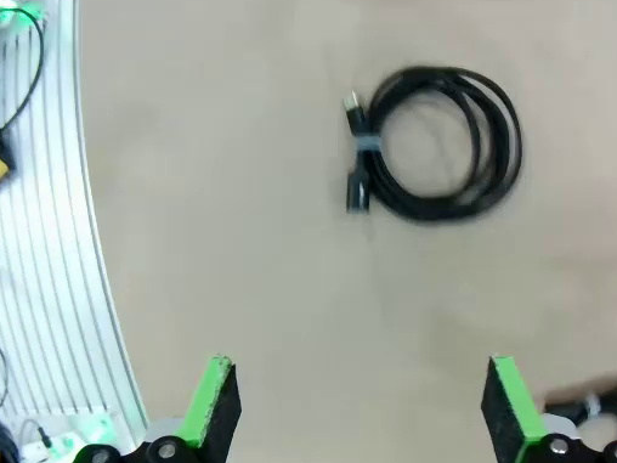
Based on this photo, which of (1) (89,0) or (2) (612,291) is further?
(1) (89,0)

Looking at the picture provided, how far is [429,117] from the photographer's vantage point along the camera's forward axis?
1.113 ft

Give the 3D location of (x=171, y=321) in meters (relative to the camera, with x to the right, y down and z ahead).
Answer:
(-0.122, 0.078, 0.376)

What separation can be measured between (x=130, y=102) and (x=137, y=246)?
0.130 metres

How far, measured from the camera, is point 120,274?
1.251ft

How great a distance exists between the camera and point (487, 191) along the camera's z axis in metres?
0.328

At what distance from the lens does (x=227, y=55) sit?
0.359 metres

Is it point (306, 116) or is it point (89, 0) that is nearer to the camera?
point (306, 116)

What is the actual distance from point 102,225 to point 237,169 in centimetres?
14.0

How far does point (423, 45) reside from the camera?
13.27 inches

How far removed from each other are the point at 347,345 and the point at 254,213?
13.3 cm

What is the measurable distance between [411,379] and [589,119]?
0.274 meters

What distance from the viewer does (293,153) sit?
0.355 meters

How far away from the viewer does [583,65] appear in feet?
1.043

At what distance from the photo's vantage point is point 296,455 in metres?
0.367

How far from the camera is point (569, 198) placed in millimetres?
326

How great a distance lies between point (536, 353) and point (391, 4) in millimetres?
322

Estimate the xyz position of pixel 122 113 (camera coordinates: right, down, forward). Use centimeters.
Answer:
(-17.1, -10.9, 37.5)

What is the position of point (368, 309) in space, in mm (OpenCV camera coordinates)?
(48, 63, 353)

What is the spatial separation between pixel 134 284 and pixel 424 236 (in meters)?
0.256
